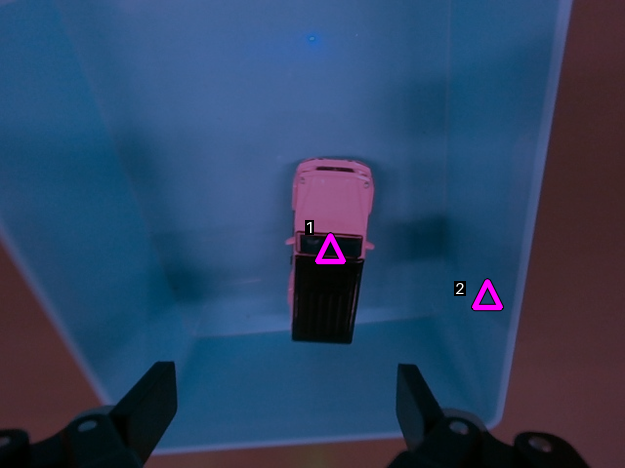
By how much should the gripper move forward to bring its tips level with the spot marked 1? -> Along the tool axis, the spot marked 1 sits beyond the tool tip by 7.9 cm.
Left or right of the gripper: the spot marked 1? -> The side of the gripper that the spot marked 1 is on is the right.
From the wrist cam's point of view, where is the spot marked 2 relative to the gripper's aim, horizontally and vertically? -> The horizontal and vertical correction to target the spot marked 2 is 11.0 cm to the right and 2.0 cm up.
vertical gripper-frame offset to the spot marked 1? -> Measured in the wrist cam image, the spot marked 1's vertical distance from the end effector's aim line is 4.3 cm up.
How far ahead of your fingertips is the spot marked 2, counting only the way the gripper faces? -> To be level with the spot marked 2, the gripper must still advance 5.3 cm.
